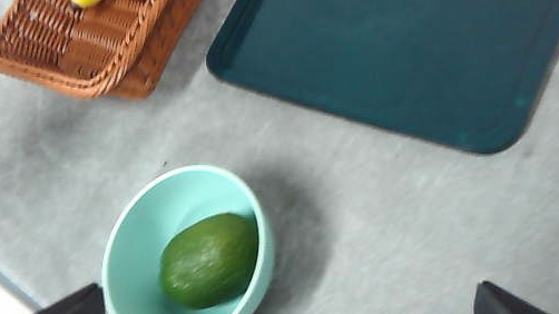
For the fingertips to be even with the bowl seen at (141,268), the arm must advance 0.203m.
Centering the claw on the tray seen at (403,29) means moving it 0.085m right and 0.039m up.
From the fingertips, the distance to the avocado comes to 0.210m.
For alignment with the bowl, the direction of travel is left.
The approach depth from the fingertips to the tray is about 0.289m.
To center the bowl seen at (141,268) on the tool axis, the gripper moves 0.104m left and 0.116m down.
